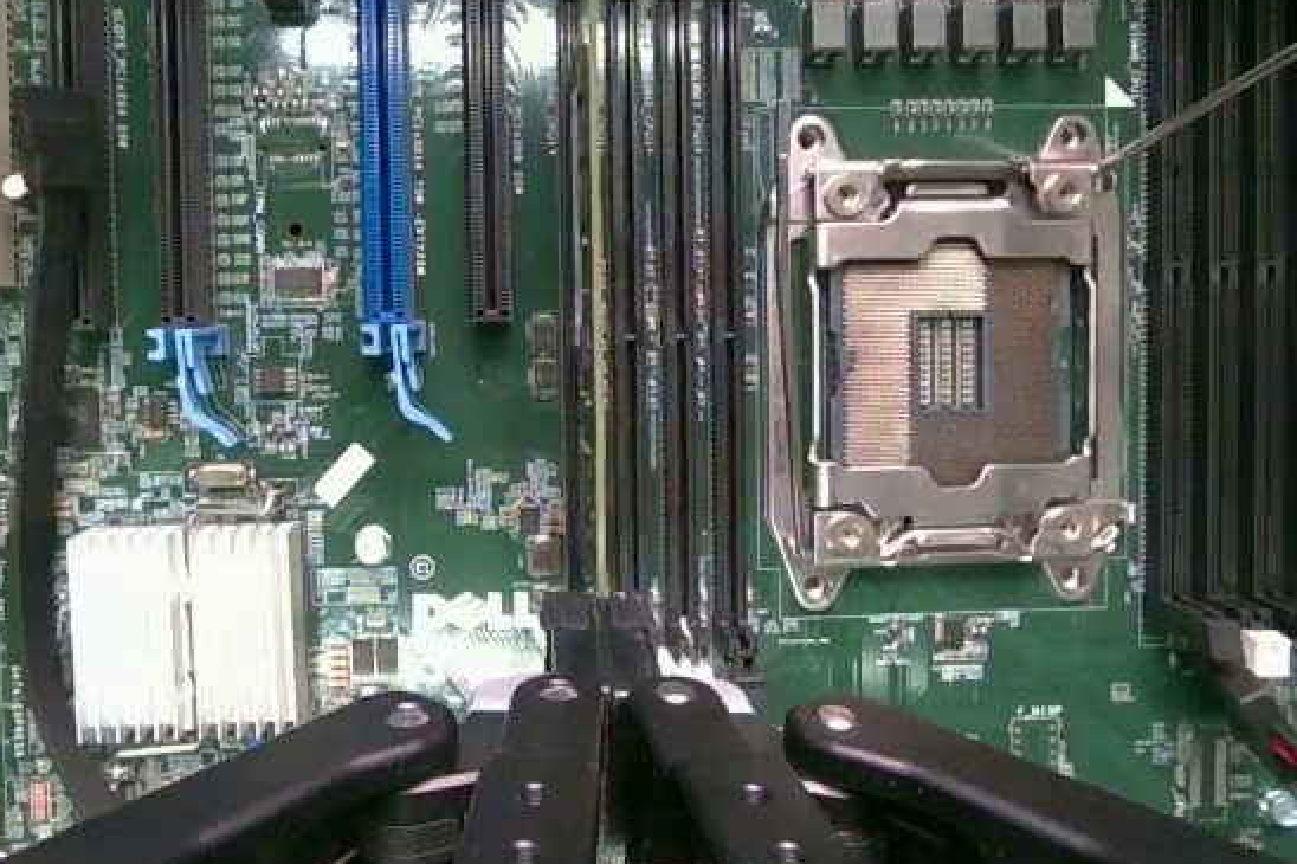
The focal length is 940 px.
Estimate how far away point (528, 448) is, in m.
0.195
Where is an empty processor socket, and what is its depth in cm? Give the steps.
Position in the image: (954, 363)
Edge pixels: (935, 162), (949, 562)
Size in the image = √((949 − 935)² + (562 − 162)²) = 400 px
True size ≈ 8.3 cm
Distance from the camera = focal length × true size ÷ size in the image = 940 × 8.3 ÷ 400 = 19.5 cm
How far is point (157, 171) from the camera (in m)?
0.190
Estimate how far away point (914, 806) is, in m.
0.090
